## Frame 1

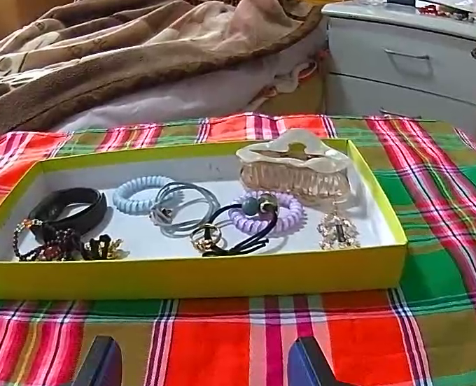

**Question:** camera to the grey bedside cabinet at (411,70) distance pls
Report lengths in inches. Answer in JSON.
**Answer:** {"answer_in": 34.4}

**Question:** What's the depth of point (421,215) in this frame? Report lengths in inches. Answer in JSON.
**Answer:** {"answer_in": 12.5}

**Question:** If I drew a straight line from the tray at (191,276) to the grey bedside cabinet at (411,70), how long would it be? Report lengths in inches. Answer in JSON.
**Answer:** {"answer_in": 32.4}

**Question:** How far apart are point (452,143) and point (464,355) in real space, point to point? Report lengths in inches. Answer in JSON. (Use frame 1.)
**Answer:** {"answer_in": 11.3}

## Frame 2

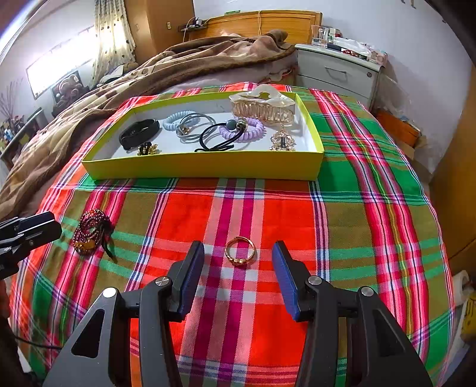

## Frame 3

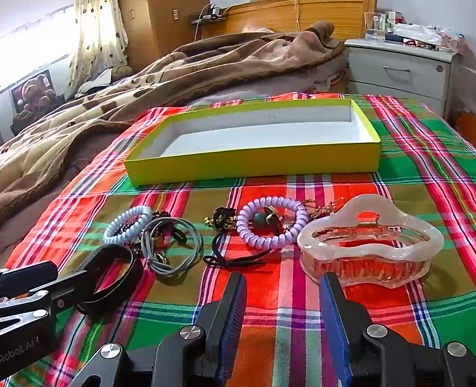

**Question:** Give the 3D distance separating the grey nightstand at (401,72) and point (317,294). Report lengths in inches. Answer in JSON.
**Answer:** {"answer_in": 36.1}

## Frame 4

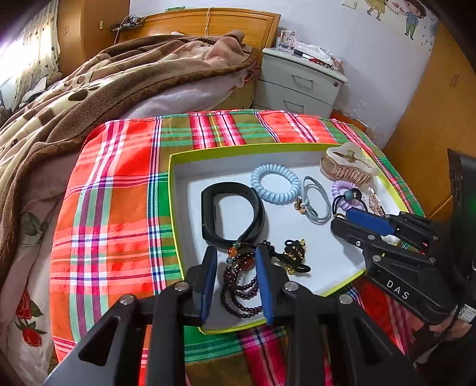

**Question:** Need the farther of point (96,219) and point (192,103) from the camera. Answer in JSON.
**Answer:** {"answer": "point (192,103)"}

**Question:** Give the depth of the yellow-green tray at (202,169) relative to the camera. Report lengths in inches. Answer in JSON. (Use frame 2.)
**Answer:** {"answer_in": 6.4}

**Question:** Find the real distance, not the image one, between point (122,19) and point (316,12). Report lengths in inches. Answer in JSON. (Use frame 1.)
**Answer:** {"answer_in": 27.4}

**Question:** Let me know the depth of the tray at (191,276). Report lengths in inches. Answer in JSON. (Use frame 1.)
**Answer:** {"answer_in": 9.3}

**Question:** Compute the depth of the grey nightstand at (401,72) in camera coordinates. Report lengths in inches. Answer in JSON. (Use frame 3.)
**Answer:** {"answer_in": 29.2}

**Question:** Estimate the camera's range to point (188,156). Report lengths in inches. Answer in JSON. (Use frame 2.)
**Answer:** {"answer_in": 5.9}

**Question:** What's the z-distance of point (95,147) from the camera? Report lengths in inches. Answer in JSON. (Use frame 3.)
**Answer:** {"answer_in": 22.6}

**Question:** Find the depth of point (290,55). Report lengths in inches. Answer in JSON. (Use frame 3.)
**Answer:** {"answer_in": 36.8}

